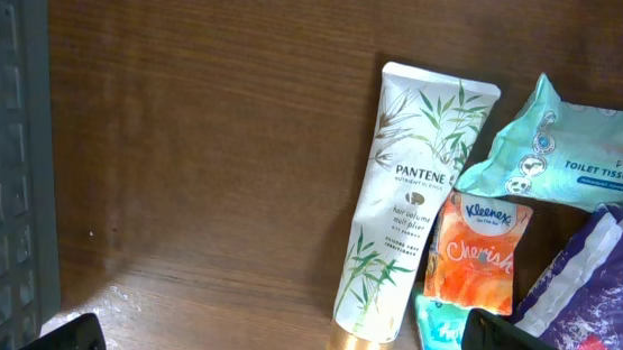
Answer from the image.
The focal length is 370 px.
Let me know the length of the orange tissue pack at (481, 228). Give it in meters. 0.073 m
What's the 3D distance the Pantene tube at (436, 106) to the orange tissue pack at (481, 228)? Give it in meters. 0.085 m
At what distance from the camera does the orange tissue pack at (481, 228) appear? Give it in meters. 0.239 m
